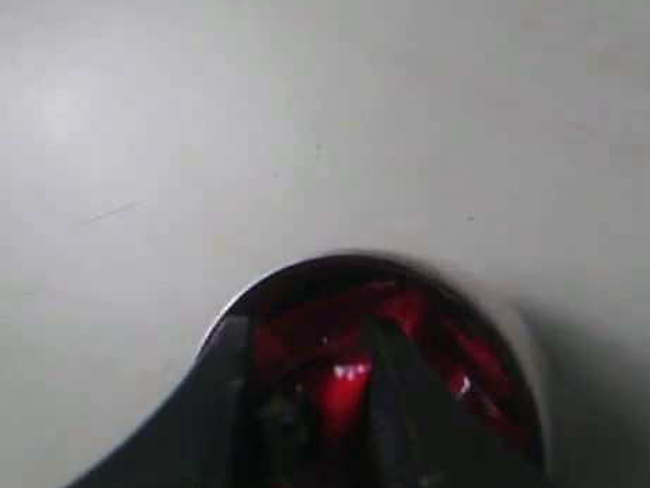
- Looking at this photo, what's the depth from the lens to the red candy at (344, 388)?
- 0.104 m
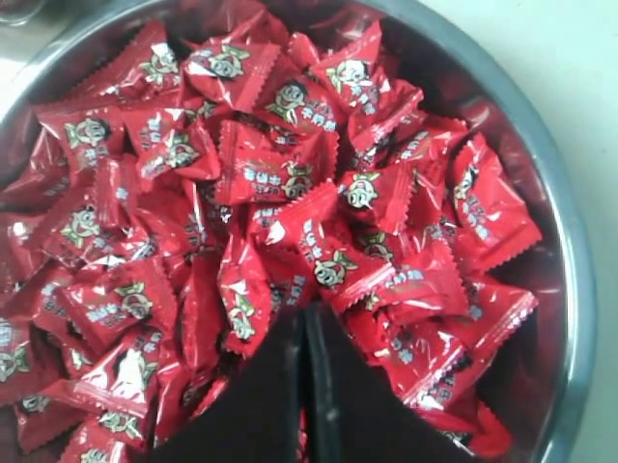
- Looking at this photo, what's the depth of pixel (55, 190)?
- 0.201 m
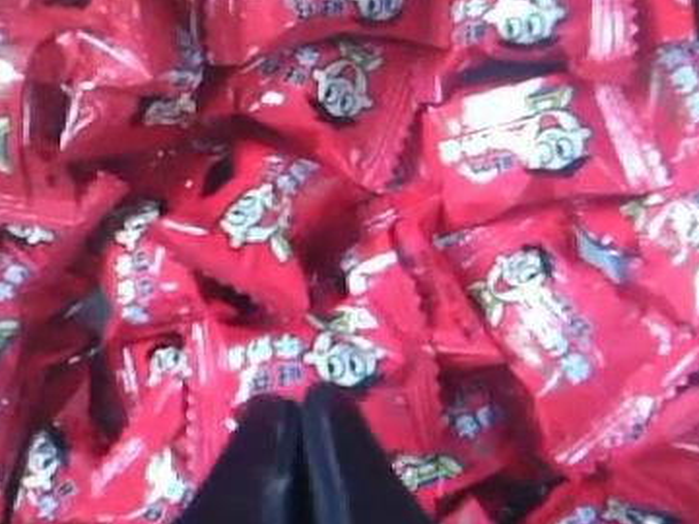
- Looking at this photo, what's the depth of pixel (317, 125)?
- 0.170 m
